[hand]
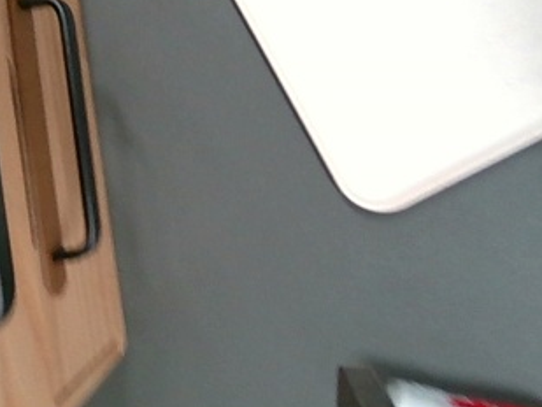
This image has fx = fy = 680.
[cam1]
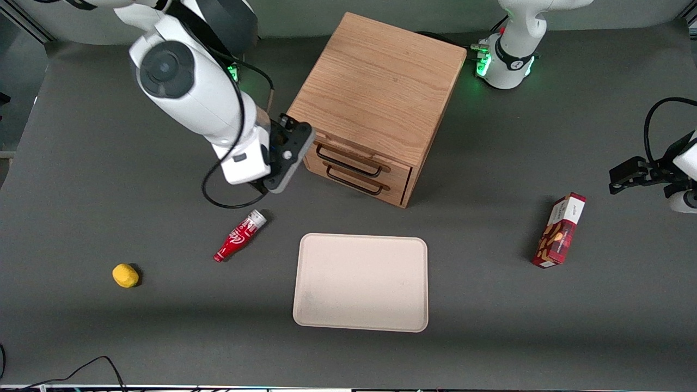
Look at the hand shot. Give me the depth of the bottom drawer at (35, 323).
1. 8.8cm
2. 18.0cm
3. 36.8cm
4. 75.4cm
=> 3. 36.8cm
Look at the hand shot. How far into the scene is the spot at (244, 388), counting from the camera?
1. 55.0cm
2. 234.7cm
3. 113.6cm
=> 1. 55.0cm
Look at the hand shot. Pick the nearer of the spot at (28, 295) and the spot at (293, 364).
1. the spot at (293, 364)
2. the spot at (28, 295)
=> 2. the spot at (28, 295)
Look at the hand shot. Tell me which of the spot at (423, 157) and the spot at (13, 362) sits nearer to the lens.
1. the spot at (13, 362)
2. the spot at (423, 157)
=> 1. the spot at (13, 362)
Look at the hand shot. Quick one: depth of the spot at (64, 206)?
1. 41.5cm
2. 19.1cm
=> 1. 41.5cm
